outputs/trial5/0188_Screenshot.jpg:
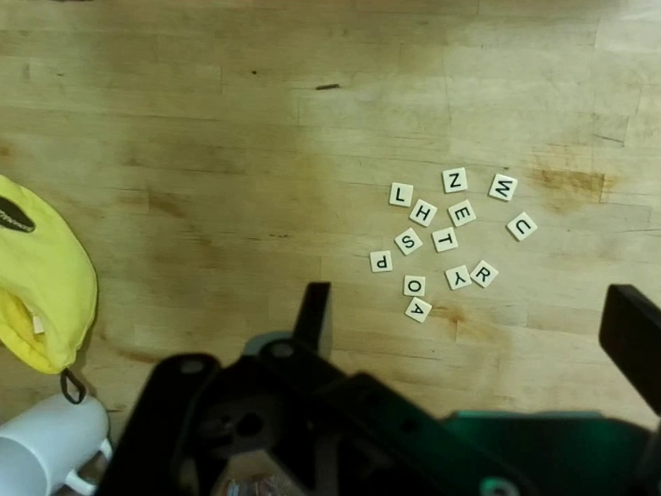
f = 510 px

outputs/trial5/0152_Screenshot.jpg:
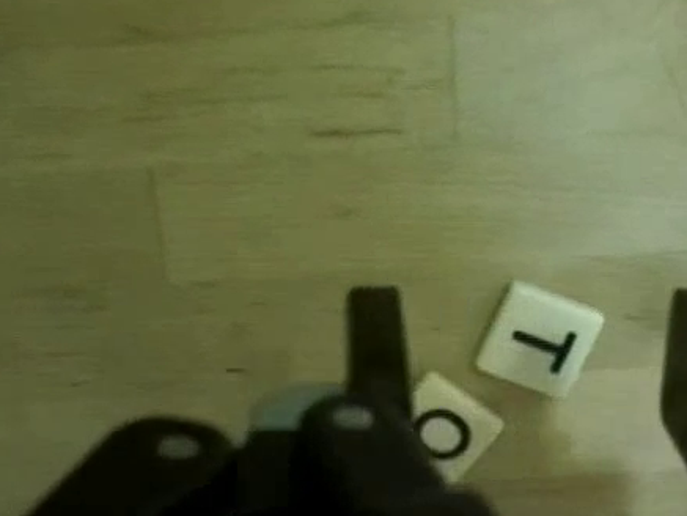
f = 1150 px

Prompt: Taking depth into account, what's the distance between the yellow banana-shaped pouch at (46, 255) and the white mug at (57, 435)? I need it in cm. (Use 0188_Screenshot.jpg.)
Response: 17.4 cm

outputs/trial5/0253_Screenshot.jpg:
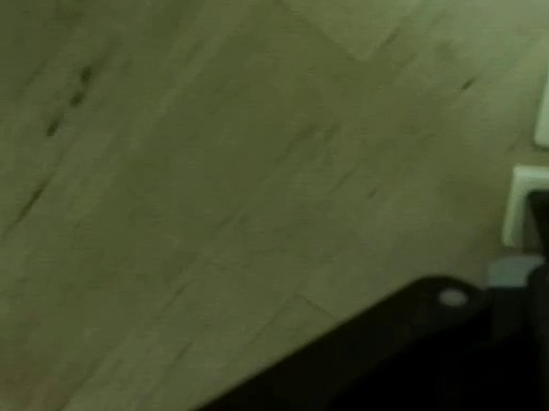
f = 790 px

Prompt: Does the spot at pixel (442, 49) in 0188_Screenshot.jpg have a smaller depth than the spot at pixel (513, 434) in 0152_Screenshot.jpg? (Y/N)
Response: N

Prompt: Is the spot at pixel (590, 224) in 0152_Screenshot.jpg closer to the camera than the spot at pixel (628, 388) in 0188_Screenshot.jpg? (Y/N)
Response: Y

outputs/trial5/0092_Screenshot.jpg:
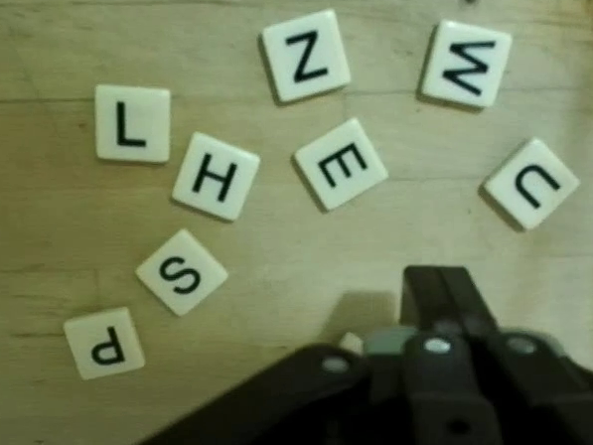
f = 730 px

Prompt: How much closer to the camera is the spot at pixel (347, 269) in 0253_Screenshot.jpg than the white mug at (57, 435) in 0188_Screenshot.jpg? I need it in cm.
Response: 33.2 cm

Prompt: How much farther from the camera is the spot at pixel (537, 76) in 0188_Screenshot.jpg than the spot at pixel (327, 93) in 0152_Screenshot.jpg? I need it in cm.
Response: 18.3 cm

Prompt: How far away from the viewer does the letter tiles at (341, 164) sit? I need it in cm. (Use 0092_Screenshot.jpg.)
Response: 19.1 cm

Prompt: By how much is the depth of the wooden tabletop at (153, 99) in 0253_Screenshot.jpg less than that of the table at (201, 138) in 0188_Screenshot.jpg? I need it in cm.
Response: 31.4 cm

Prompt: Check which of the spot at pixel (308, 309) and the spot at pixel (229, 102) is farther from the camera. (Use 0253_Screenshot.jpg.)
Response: The spot at pixel (308, 309)

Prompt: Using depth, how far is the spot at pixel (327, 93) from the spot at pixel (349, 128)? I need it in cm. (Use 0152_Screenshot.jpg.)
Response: 0.7 cm

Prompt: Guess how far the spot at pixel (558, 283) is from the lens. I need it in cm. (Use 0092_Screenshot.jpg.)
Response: 20.6 cm

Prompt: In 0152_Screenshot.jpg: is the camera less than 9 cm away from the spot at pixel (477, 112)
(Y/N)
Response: N

